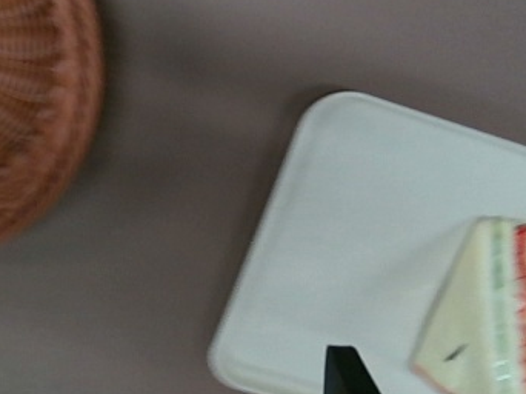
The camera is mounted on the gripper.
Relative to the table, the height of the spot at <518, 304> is 2 cm.
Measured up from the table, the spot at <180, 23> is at 0 cm.
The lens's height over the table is 41 cm.
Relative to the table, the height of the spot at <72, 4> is 6 cm.
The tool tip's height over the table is 28 cm.
